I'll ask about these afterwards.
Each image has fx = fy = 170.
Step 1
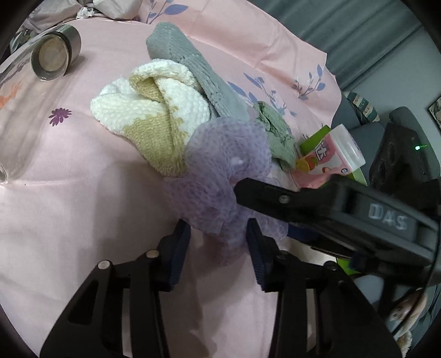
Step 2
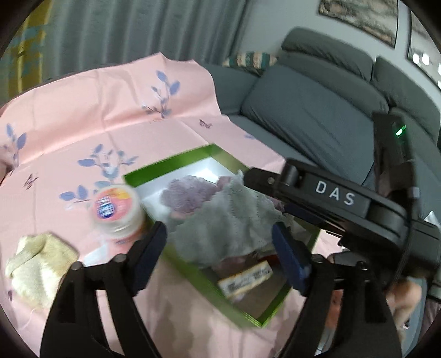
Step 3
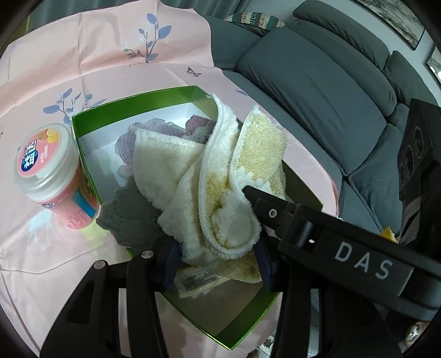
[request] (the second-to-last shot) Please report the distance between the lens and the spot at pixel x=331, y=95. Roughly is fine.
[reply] 0.57 metres
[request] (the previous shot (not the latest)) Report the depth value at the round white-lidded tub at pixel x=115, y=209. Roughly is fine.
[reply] 0.14 metres
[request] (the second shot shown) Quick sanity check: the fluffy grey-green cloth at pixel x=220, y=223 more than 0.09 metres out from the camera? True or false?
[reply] true
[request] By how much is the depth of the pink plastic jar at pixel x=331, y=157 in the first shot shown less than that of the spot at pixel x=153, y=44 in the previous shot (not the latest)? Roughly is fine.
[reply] 0.50 metres
